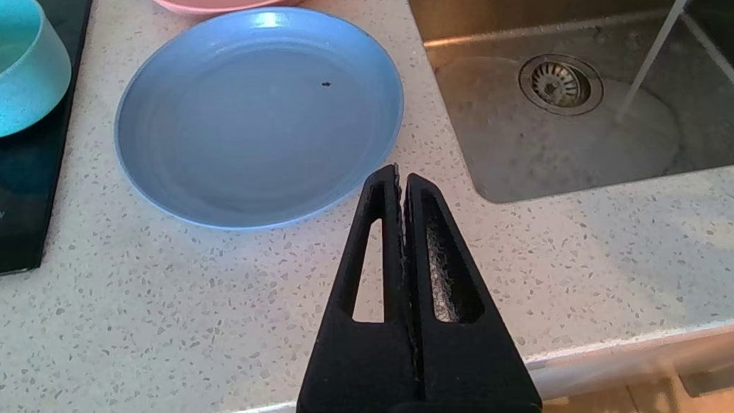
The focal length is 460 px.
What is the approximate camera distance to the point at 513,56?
69.8 centimetres

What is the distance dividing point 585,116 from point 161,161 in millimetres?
557

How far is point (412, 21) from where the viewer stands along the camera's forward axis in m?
0.41

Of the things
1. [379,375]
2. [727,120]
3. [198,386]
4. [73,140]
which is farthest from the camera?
[727,120]

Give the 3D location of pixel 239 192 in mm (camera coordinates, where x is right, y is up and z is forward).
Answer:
(-88, 9, 313)

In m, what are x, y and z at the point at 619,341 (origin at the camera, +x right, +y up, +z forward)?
(0.145, -0.078, 0.269)

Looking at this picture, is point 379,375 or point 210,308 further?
point 210,308

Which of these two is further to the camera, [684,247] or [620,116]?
[620,116]

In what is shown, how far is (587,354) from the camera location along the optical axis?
0.27 metres

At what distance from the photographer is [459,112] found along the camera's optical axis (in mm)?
640

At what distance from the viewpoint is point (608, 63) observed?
0.69 meters

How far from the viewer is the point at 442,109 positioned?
1.164 feet

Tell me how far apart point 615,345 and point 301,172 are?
8.78 inches

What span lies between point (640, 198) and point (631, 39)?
0.52 m

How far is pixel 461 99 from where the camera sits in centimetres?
65.2

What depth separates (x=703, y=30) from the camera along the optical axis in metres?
0.70

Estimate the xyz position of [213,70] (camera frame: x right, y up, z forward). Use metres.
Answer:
(-0.122, 0.108, 0.361)

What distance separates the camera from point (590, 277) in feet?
0.95

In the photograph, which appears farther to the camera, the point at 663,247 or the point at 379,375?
the point at 663,247

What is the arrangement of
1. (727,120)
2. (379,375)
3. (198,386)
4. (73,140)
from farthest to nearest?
(727,120) > (73,140) > (198,386) > (379,375)

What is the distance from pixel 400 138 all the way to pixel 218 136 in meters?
0.13

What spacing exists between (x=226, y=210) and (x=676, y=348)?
303 millimetres

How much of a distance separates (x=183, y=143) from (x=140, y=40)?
12.7 cm
